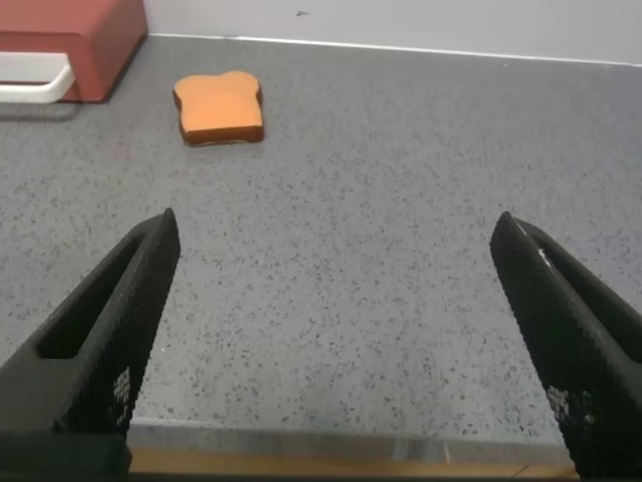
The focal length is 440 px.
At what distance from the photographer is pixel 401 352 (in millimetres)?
291

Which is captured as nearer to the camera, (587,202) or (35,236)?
(35,236)

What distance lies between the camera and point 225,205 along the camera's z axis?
14.90 inches

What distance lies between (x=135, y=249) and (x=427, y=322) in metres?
0.24

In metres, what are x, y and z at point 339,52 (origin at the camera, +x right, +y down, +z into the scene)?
(0.025, -0.268, 0.622)

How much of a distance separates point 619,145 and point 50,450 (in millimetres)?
594

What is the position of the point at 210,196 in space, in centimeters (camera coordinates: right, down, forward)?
(-9.9, -4.0, 38.6)

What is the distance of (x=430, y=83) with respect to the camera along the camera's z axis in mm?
573

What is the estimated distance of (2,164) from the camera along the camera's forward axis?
1.305ft

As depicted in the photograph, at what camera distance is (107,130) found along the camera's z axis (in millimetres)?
447

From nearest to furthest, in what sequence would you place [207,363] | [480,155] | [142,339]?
[142,339] < [207,363] < [480,155]

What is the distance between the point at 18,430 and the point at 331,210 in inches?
13.11

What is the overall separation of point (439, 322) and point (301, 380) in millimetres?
108

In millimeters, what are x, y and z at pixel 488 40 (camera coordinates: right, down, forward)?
(244, -291, 643)

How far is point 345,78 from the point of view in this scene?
1.856 feet

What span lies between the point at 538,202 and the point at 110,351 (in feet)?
1.37

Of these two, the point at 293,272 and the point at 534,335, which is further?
the point at 293,272

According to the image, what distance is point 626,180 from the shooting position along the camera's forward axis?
452 millimetres

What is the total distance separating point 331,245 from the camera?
13.99 inches

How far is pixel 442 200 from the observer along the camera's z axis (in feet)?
1.33

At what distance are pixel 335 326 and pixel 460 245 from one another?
137mm

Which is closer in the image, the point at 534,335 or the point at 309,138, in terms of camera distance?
the point at 534,335

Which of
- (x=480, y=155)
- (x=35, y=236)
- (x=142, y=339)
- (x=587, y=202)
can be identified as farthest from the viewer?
(x=480, y=155)
